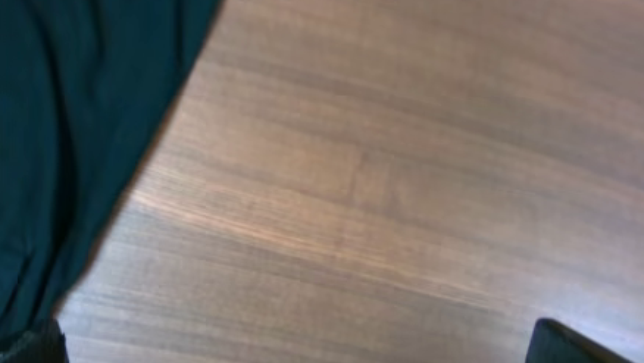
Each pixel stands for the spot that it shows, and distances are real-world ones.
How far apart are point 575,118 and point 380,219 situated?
0.772 feet

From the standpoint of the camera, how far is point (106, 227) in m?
0.336

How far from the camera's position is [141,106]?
0.355 m

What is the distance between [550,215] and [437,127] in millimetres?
129

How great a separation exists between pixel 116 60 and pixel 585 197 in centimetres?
42.6

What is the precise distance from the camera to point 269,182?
0.376m

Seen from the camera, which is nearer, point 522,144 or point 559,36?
point 522,144

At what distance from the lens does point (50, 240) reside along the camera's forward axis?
0.308 metres

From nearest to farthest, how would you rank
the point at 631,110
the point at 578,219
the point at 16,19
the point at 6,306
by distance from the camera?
the point at 6,306 < the point at 16,19 < the point at 578,219 < the point at 631,110

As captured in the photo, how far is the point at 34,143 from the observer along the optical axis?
0.316 meters

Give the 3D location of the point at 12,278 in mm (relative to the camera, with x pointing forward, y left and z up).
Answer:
(299, 200, -63)

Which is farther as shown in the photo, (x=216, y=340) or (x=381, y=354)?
(x=381, y=354)

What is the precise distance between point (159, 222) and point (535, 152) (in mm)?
339

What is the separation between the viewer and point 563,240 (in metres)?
0.433

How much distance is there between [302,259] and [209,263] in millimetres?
70

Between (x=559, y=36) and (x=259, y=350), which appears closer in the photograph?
(x=259, y=350)

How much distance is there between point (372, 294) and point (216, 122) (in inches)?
7.18

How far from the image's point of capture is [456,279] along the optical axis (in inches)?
15.58

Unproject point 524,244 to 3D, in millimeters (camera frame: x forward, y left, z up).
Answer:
(420, -174, -55)

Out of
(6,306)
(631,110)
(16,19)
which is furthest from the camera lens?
(631,110)

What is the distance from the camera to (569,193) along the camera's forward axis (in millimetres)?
448

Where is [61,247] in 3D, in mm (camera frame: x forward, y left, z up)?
(314, 177, -45)

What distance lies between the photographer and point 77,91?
340 mm
